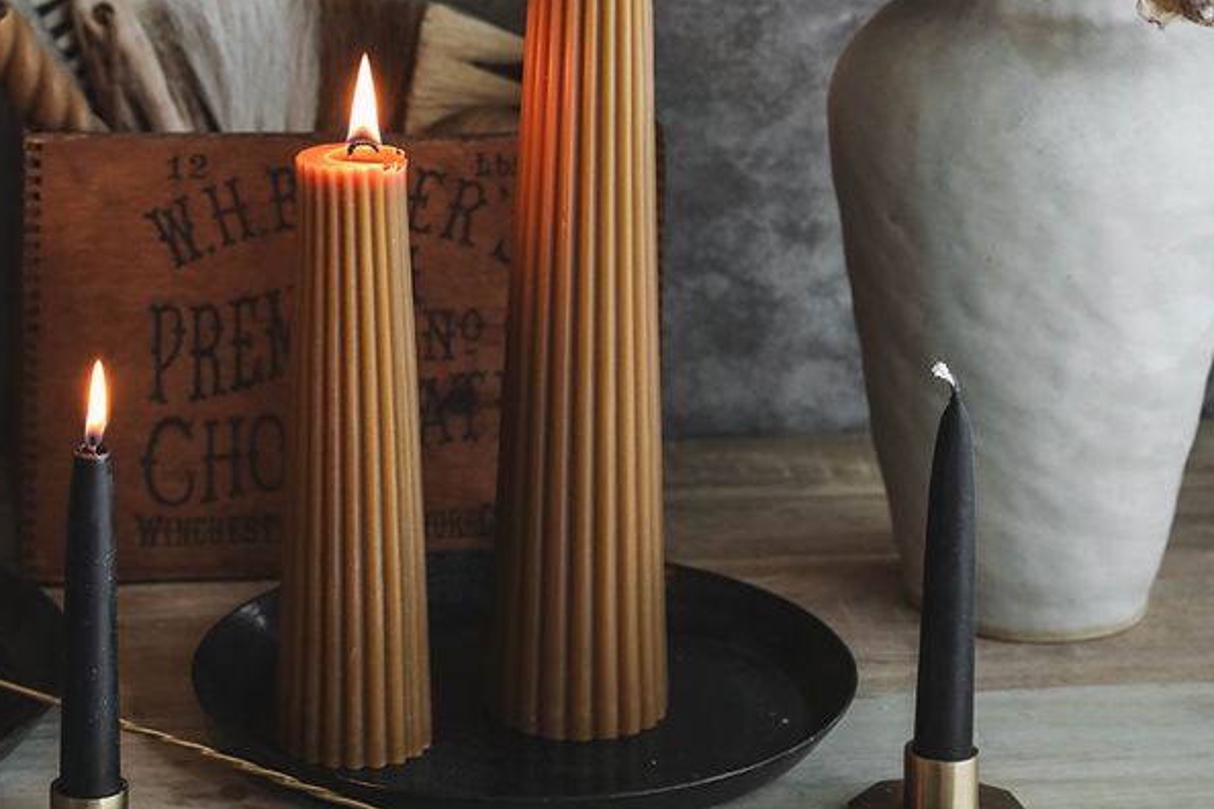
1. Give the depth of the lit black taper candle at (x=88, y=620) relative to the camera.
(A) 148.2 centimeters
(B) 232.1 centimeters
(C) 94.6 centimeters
(C)
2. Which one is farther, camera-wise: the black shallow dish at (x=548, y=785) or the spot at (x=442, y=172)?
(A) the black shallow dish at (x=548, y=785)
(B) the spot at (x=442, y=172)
(B)
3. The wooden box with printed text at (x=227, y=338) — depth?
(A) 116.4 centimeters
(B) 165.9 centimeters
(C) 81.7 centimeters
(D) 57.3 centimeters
(A)
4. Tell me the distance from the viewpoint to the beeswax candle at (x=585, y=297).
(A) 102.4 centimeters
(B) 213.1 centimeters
(A)
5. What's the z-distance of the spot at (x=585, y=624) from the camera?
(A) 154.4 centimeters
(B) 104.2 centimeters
(B)
